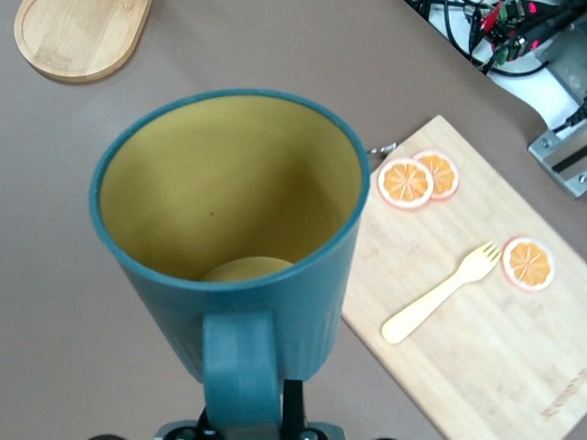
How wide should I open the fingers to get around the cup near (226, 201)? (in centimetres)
Approximately 7.4 cm.

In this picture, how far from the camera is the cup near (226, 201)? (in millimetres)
Approximately 177 mm.

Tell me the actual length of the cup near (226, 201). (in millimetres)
Approximately 108 mm.

